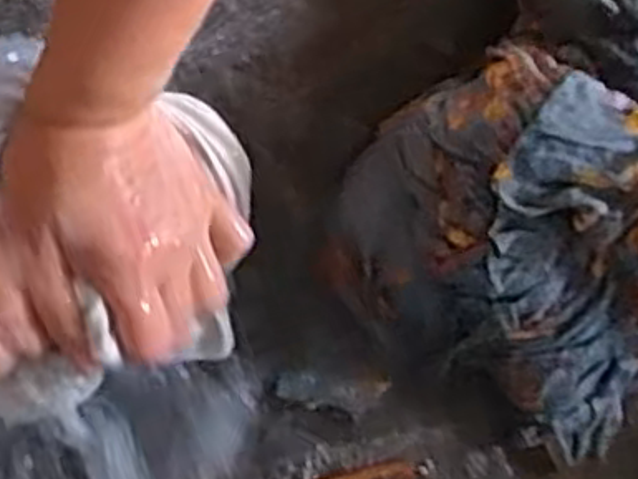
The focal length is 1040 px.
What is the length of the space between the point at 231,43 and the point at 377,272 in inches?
5.10

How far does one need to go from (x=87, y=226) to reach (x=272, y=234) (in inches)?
4.28

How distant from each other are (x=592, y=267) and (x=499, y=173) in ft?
0.181

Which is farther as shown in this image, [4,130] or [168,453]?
[168,453]

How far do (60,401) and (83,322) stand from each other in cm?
6.4

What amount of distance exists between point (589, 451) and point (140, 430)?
0.711 ft

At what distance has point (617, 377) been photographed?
0.515 meters

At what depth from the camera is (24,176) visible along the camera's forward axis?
42.3 cm

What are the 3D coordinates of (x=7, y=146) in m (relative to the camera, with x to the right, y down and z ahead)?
(-0.132, -0.039, 0.427)

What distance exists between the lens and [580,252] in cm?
45.6

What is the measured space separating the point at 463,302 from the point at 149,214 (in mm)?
146

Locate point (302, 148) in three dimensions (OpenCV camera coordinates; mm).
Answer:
(-8, -44, 503)

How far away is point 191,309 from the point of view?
0.453m

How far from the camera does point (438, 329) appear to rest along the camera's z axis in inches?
19.32

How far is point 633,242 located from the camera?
449 mm

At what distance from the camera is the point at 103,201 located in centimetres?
42.2

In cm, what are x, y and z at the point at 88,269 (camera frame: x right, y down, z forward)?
(-9.5, 1.3, 42.2)

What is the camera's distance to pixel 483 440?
0.527m

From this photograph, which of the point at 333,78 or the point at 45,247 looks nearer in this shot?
the point at 45,247

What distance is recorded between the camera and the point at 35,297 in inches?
16.89

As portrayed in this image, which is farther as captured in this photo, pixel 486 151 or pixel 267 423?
pixel 267 423
